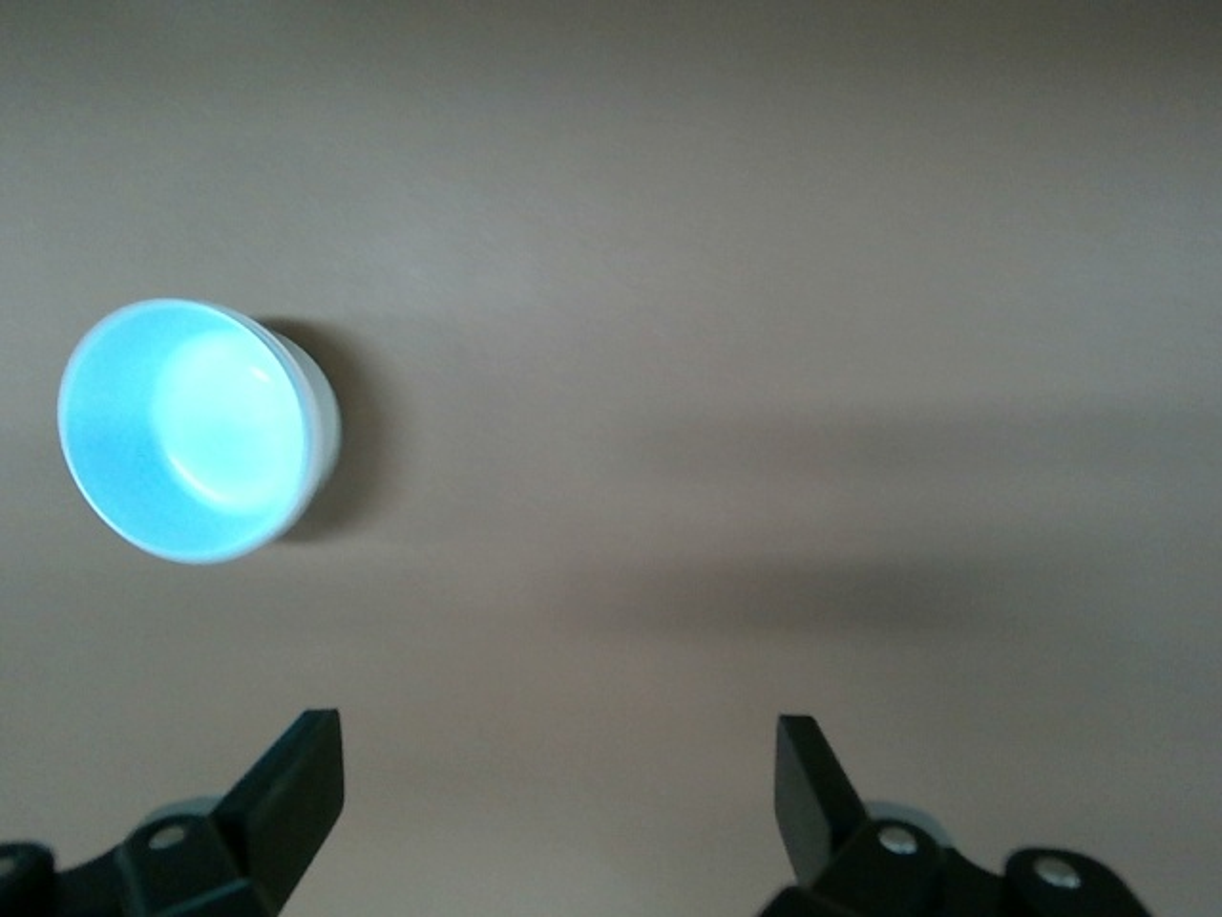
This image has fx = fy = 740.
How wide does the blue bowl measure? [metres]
0.119
